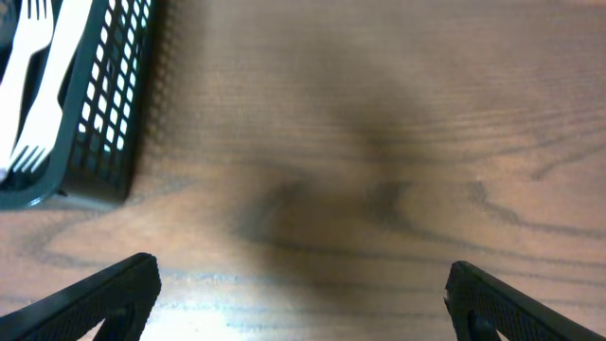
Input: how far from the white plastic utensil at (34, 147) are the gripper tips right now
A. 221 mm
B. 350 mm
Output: A
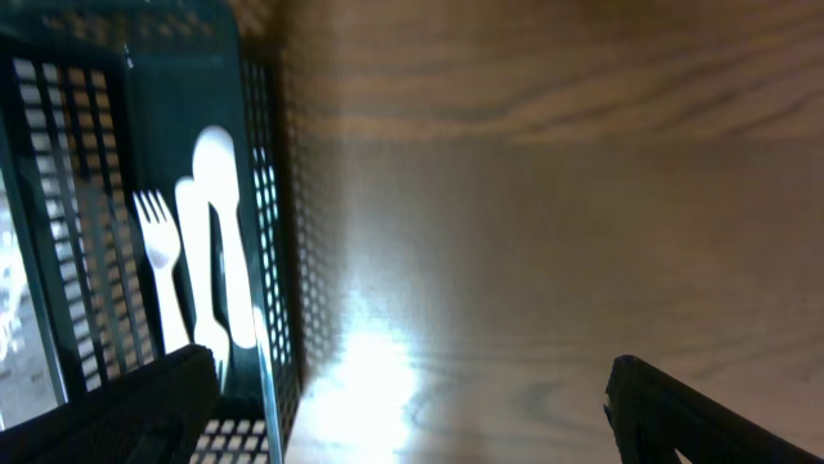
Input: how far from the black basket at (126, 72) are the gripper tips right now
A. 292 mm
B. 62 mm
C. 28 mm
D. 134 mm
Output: A
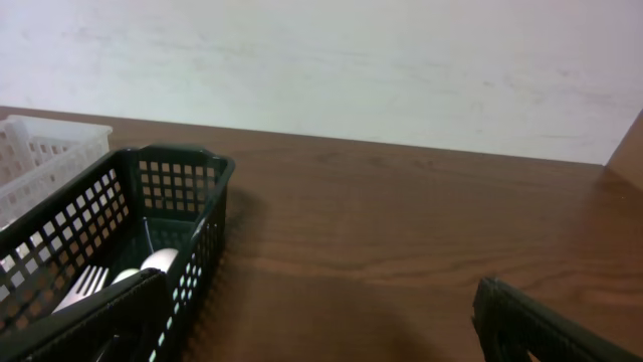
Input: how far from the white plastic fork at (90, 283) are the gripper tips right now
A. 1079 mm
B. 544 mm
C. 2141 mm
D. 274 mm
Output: D
